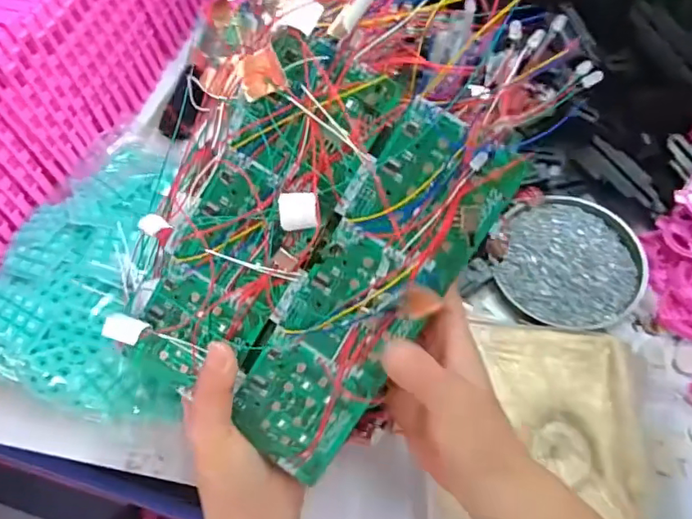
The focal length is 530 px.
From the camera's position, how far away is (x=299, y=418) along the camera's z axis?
0.308m

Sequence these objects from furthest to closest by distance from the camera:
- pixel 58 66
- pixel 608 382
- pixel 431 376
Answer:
pixel 58 66 → pixel 608 382 → pixel 431 376

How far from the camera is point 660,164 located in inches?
20.99

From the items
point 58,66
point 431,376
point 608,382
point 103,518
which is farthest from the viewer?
point 103,518

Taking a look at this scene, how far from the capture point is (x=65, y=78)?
51.8cm

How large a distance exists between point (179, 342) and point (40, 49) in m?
0.356

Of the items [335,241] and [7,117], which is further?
[7,117]

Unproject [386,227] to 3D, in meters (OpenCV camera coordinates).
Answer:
(0.021, -0.017, 0.284)

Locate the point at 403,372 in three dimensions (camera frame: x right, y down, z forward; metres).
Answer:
(0.030, 0.060, 0.283)

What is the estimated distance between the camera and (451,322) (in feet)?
1.097

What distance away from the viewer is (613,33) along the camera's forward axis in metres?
0.529

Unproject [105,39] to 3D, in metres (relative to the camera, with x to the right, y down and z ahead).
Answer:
(-0.254, -0.232, 0.548)

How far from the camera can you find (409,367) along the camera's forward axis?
0.282m

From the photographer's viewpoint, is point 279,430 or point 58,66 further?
point 58,66

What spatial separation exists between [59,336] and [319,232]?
29.8 cm

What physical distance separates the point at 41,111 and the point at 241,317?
358mm

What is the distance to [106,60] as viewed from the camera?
0.557 metres

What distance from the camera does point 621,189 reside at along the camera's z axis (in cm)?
53.3

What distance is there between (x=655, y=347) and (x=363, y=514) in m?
0.297

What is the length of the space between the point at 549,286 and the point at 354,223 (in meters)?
0.289

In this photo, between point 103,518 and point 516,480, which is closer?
point 516,480

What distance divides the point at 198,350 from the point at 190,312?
0.076ft

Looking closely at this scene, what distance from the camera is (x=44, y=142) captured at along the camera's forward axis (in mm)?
516
